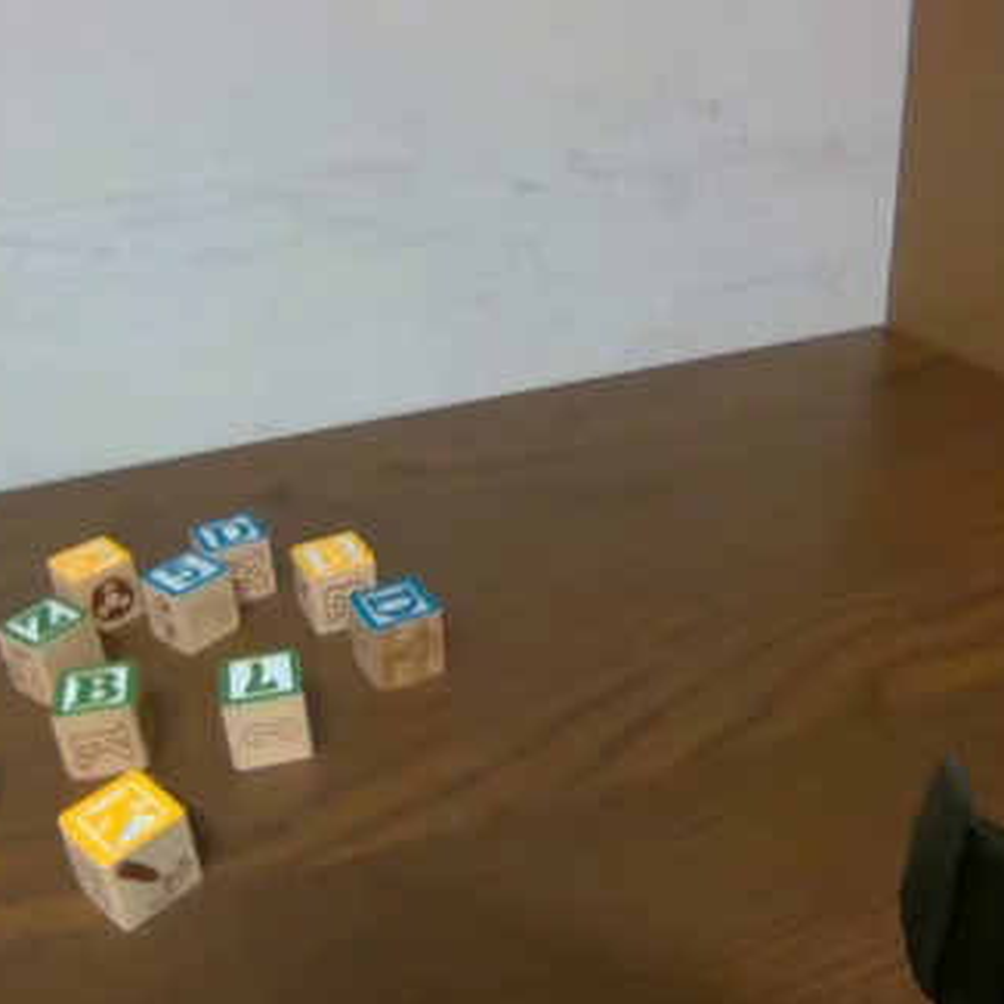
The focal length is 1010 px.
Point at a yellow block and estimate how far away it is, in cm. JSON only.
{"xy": [131, 807], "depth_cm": 31.0}
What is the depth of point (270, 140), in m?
0.56
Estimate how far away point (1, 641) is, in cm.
40.9
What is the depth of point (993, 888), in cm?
8.2
